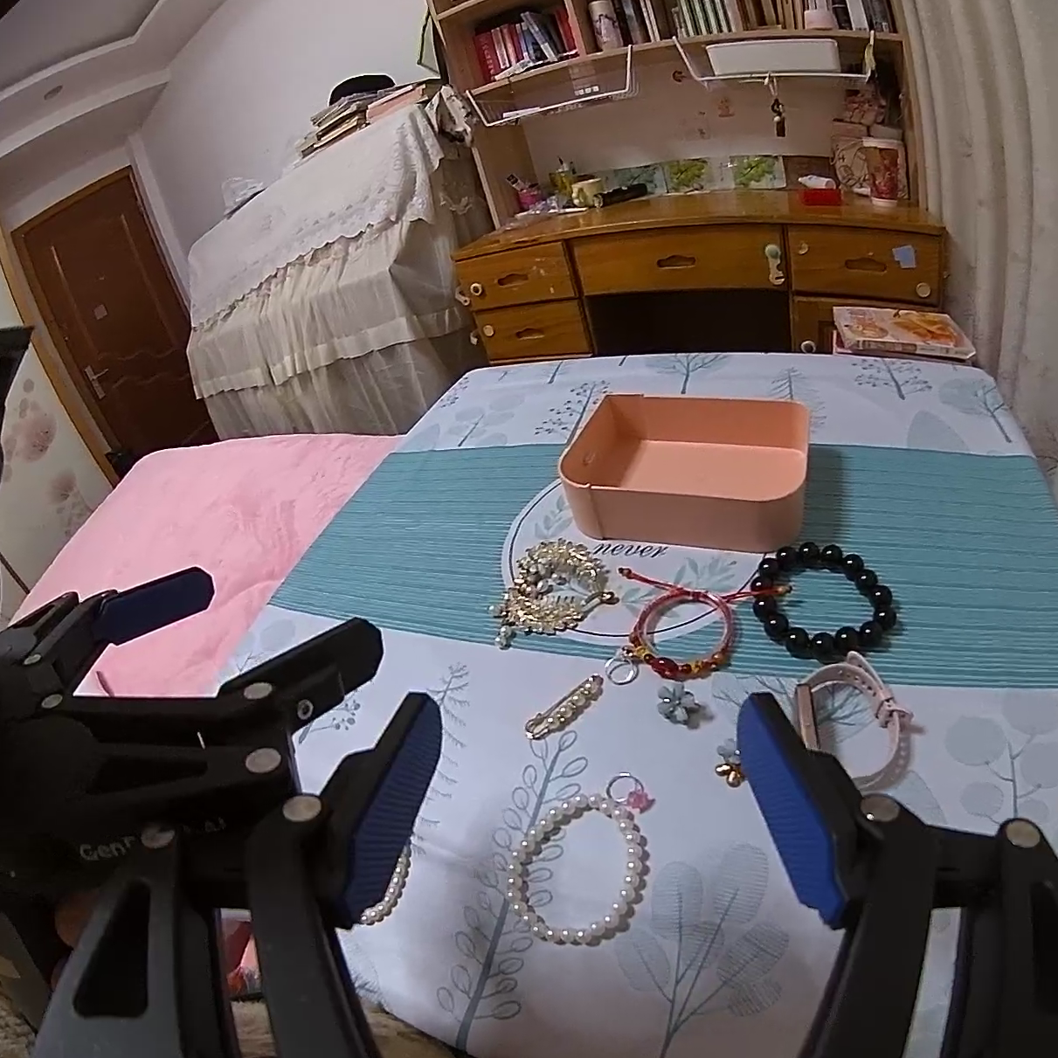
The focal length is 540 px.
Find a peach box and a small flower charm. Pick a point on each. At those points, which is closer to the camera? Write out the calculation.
Peach box: at (701, 473), depth ≈ 42.2 cm
Small flower charm: at (676, 705), depth ≈ 27.7 cm
Comparison: 27.7 < 42.2
Answer: small flower charm
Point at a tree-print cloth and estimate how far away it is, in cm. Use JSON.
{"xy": [924, 476], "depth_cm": 36.2}
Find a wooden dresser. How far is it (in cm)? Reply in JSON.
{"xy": [715, 271], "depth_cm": 102.7}
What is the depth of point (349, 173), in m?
1.193
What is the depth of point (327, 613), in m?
0.408
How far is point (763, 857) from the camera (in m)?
0.213
